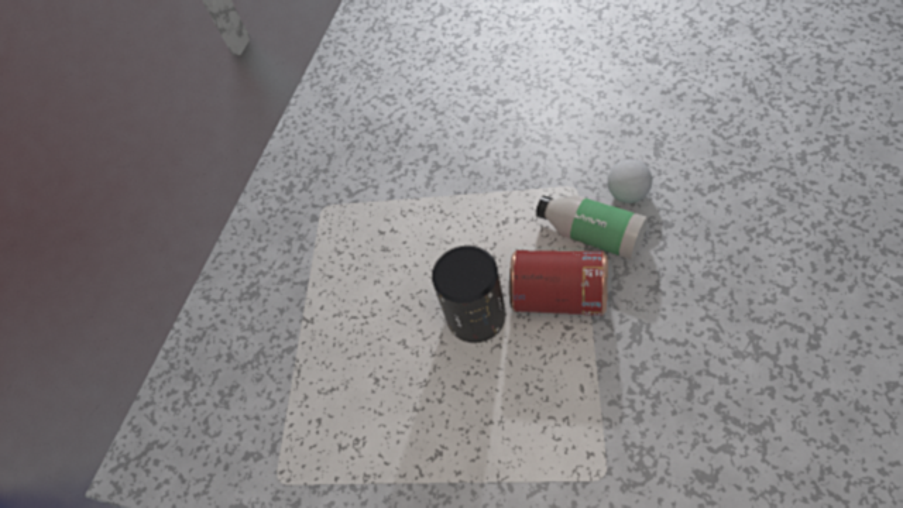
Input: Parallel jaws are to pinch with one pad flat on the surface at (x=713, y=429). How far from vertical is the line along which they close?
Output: 0 degrees
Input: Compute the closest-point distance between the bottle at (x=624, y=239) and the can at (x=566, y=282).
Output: 20 millimeters
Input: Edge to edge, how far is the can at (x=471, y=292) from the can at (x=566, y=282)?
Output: 7 millimeters
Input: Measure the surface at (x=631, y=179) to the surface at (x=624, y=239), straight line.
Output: 87 millimeters
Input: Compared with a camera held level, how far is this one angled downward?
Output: 56 degrees
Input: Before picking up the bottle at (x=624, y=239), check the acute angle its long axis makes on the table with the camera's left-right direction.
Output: 29 degrees
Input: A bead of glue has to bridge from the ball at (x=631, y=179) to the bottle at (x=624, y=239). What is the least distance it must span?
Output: 24 millimeters
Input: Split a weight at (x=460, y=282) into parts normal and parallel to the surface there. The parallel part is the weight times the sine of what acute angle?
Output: 0 degrees
